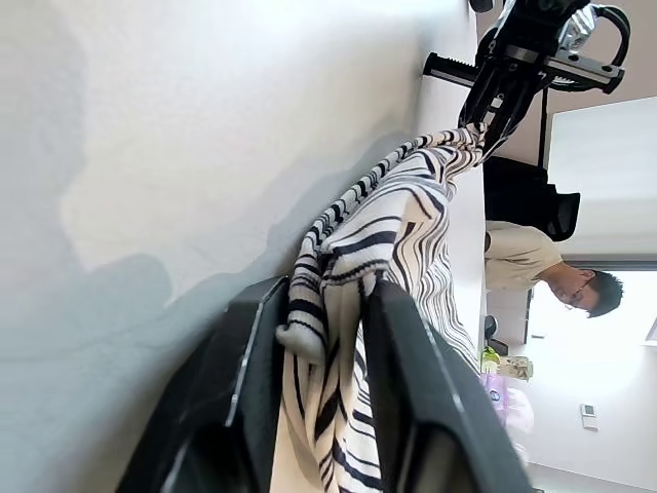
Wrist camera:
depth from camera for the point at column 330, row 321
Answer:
About 8.7 centimeters.
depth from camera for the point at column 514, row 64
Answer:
About 23.7 centimeters.
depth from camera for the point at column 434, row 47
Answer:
About 28.6 centimeters.
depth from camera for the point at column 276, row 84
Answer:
About 10.3 centimeters.
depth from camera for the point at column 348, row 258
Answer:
About 9.5 centimeters.
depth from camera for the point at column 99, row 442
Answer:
About 6.4 centimeters.
